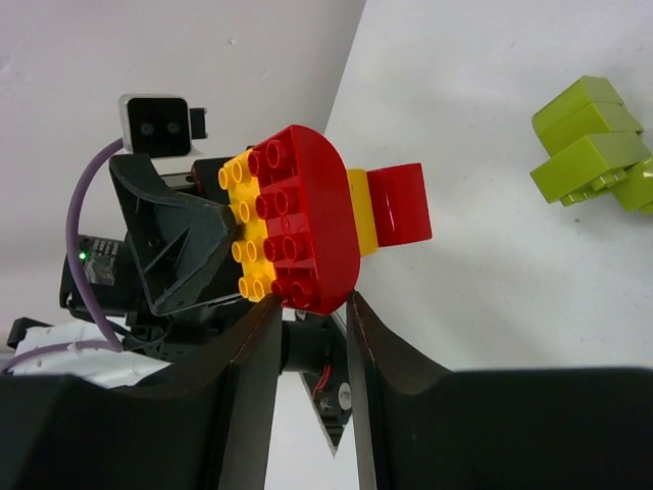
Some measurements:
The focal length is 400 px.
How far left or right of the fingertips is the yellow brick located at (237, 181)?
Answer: 3.2 cm left
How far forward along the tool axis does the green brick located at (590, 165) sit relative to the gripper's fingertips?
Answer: approximately 6.5 cm
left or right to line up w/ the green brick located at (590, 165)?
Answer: right
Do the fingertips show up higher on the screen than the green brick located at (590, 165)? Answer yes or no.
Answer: no
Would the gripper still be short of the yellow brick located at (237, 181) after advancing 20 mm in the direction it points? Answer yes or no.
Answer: yes
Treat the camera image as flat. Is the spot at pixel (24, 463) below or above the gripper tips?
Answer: below
